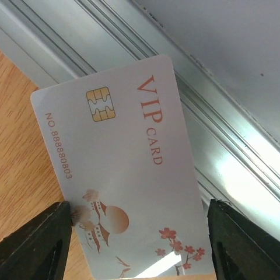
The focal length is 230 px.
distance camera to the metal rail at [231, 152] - 13 centimeters
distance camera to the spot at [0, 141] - 9 centimeters
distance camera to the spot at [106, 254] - 10 centimeters
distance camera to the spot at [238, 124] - 12 centimeters
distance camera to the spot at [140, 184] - 9 centimeters
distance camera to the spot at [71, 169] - 9 centimeters
